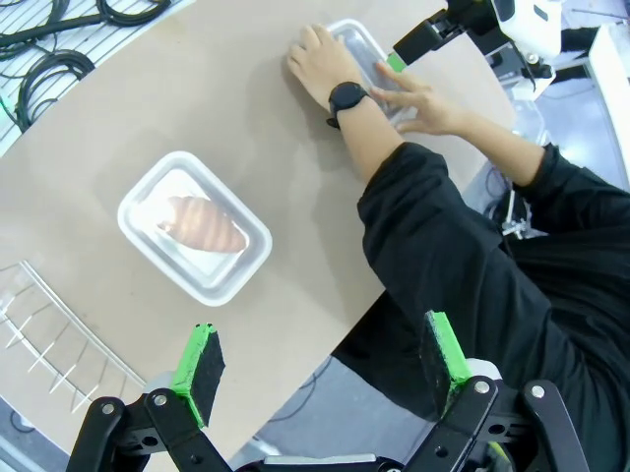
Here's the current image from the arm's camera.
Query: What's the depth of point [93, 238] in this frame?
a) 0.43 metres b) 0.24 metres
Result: a) 0.43 metres
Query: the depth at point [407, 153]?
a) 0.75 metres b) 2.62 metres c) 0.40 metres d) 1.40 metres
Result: c) 0.40 metres
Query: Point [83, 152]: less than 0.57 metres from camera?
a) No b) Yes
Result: b) Yes
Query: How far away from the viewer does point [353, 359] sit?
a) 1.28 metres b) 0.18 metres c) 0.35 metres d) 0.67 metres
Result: d) 0.67 metres
